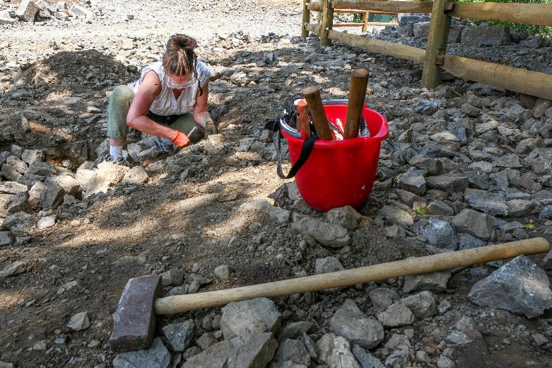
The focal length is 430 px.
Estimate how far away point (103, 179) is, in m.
3.479
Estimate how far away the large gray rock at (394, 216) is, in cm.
245.9
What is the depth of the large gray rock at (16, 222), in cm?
286.7
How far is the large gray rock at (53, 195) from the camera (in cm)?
322.7
